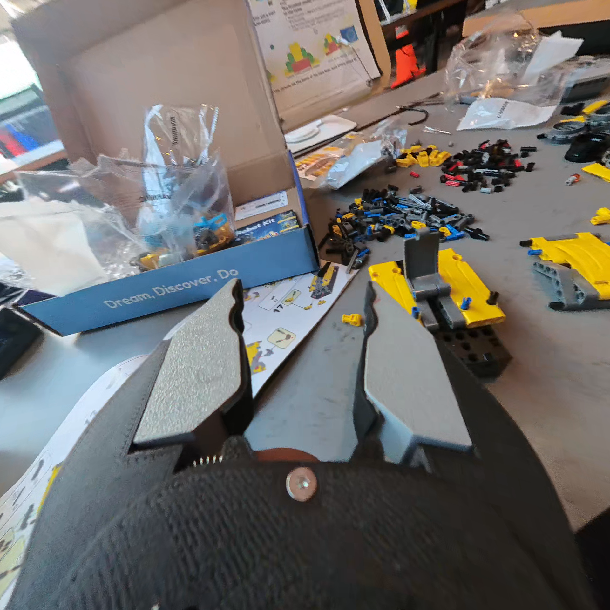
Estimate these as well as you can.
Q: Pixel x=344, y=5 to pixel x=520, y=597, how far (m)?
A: about 0.712 m
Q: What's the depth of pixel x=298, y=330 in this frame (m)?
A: about 0.227 m
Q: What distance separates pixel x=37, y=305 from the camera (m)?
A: about 0.265 m
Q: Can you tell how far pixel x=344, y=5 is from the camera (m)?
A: about 0.455 m
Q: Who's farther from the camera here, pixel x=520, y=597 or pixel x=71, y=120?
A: pixel x=71, y=120
